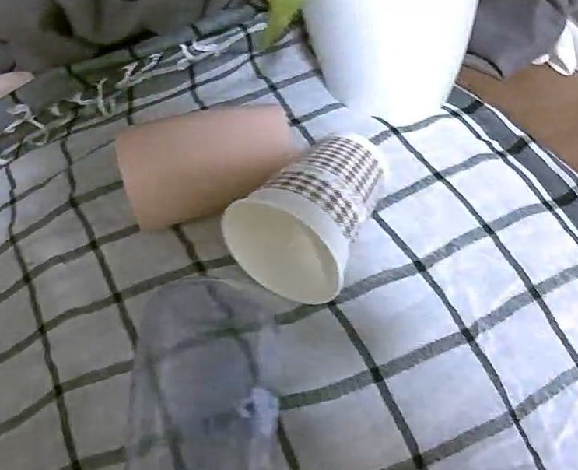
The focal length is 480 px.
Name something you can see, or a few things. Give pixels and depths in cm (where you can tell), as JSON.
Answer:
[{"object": "cloth", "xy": [493, 373], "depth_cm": 23.6}, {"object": "white plant pot", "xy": [392, 15], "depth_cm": 28.6}, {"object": "clear bluish plastic bottle", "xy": [201, 420]}, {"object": "pink cup", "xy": [205, 163], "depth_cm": 28.2}, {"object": "checked paper cup", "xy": [306, 233], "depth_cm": 23.1}]

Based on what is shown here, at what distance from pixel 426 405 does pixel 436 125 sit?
221 mm

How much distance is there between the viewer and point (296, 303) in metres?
0.275

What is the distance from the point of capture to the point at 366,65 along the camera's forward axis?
0.334 meters

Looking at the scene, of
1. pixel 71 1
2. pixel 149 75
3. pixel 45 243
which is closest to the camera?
pixel 45 243

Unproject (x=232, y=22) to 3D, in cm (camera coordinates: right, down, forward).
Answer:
(-4.7, -21.3, 43.8)

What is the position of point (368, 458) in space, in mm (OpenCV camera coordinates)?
(42, 108, 216)

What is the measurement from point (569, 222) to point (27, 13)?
45.4cm

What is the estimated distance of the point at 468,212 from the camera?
305mm

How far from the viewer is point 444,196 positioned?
0.315 m

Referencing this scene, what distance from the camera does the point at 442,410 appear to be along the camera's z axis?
227mm

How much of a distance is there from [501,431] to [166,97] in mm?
375

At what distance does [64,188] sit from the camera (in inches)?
14.25

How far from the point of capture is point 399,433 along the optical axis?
0.222 m

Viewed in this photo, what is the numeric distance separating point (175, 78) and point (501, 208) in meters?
0.304

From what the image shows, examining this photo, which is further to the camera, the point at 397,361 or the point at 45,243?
the point at 45,243

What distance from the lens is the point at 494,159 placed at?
333mm
